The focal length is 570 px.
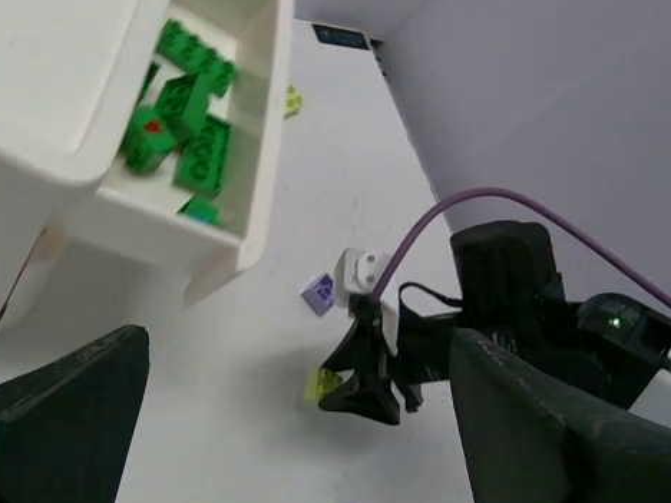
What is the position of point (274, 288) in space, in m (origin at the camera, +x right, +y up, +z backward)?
(-0.066, -0.041, -0.609)

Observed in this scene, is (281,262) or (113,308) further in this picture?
(281,262)

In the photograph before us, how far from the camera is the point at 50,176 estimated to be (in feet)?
0.813

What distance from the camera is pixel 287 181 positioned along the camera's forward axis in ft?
2.242

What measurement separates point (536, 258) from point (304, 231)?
12.74 inches

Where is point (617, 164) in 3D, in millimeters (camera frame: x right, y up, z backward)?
(356, 110, -726)

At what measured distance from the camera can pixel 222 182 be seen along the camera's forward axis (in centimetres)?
38.3

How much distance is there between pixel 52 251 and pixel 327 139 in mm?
481

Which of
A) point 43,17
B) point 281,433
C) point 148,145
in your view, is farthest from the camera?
point 281,433

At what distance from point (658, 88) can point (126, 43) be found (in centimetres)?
63.0

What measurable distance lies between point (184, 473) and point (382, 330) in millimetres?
214

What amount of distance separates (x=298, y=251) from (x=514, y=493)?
55.7 cm

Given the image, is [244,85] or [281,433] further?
[281,433]

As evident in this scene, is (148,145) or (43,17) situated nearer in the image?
(43,17)

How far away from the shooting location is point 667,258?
27.40 inches

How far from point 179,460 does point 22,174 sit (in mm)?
316

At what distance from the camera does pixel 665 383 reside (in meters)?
0.360

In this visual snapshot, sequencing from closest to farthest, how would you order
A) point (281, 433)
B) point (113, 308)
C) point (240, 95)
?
1. point (240, 95)
2. point (113, 308)
3. point (281, 433)

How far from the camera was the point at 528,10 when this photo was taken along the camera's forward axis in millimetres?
786

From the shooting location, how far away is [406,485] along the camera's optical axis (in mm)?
613

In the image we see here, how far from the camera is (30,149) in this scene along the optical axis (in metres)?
0.242

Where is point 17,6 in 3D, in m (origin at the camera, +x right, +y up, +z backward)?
(-0.159, 0.123, -0.279)

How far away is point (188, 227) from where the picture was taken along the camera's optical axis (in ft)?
1.063
